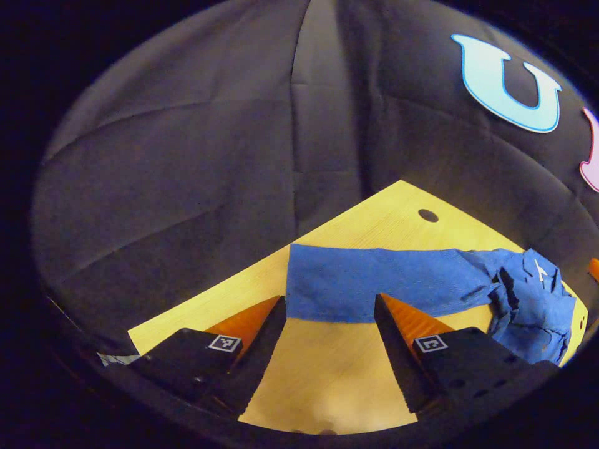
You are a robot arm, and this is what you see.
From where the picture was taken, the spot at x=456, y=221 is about 368 millimetres away.
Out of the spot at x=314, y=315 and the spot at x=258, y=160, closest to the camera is the spot at x=314, y=315.
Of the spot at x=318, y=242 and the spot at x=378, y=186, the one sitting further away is the spot at x=378, y=186.
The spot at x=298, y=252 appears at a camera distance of 295 millimetres.
